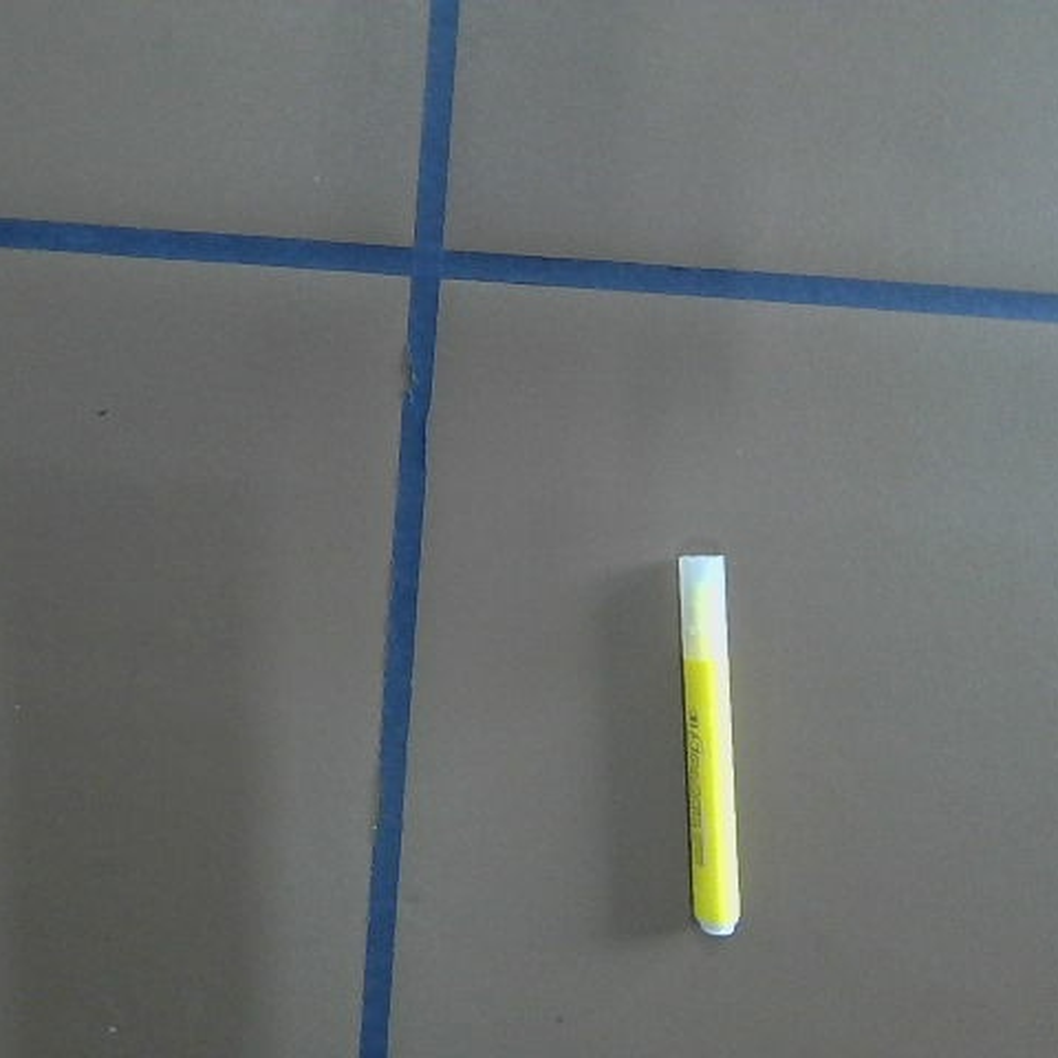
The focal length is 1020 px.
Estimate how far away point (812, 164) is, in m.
0.36
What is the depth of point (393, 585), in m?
0.36
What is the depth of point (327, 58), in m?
0.36
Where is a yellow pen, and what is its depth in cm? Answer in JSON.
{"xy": [704, 571], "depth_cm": 36.0}
